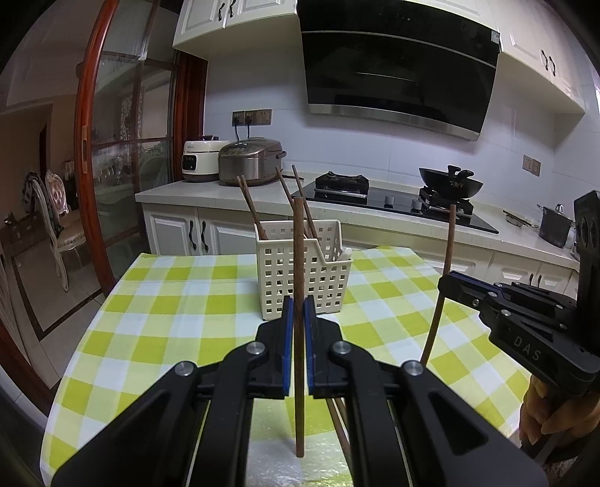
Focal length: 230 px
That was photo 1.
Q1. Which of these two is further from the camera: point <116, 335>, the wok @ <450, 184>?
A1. wok @ <450, 184>

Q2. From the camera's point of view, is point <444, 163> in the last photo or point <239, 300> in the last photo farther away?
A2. point <444, 163> in the last photo

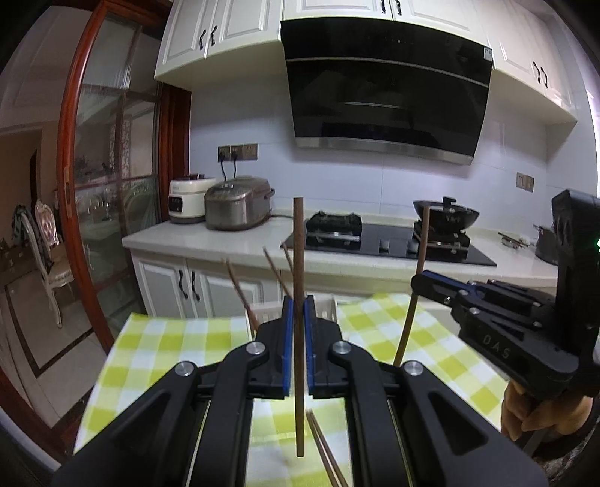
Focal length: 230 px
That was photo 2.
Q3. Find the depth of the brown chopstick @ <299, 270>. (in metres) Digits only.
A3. 0.121

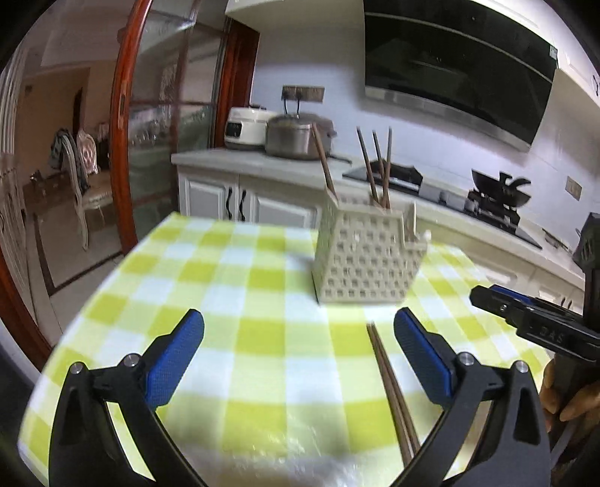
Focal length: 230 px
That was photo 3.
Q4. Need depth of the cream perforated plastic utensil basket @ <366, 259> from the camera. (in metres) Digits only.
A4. 0.286

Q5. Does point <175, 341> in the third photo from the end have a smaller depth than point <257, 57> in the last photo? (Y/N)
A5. Y

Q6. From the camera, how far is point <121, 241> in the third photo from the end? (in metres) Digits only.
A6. 1.004

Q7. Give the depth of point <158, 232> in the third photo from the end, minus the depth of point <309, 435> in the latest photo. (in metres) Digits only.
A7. 0.815

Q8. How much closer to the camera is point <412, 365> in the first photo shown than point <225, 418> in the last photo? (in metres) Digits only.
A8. 0.096

